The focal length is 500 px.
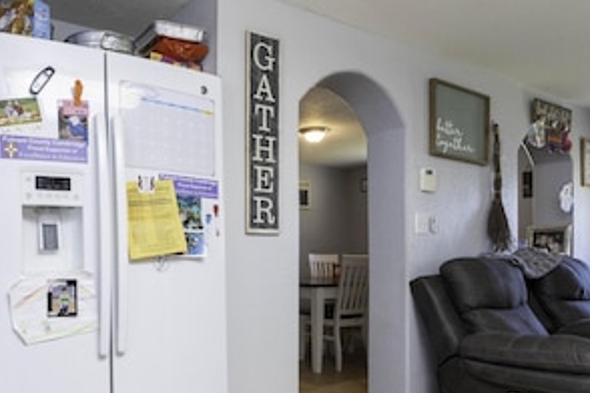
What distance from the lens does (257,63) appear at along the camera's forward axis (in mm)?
2395

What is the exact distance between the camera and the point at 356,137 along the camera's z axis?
19.4 feet

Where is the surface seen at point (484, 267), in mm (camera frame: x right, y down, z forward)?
(1043, 431, 3042)

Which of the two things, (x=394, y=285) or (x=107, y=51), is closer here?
(x=107, y=51)

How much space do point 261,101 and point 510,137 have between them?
2241 mm

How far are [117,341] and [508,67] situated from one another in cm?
314

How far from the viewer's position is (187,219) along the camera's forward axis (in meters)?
1.88

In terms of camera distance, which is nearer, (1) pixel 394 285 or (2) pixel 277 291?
(2) pixel 277 291

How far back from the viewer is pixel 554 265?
353cm

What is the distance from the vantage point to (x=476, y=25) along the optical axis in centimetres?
298

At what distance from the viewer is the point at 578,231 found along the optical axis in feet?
14.8

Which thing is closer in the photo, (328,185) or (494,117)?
(494,117)

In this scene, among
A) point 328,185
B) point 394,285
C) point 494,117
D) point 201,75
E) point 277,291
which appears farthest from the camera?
point 328,185

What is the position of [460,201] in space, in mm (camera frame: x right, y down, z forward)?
(1024, 59, 3469)

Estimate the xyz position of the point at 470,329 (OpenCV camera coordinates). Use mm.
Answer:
(921, 747, 2847)

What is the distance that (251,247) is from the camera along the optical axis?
231 centimetres

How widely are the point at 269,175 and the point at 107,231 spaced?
935mm

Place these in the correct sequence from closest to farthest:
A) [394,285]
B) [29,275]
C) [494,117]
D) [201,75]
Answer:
1. [29,275]
2. [201,75]
3. [394,285]
4. [494,117]

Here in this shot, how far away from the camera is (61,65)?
164 cm

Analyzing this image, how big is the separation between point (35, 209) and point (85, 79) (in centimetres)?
49

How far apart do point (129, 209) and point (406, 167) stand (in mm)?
1852

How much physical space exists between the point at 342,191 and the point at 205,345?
608 cm

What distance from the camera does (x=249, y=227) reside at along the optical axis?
2295mm
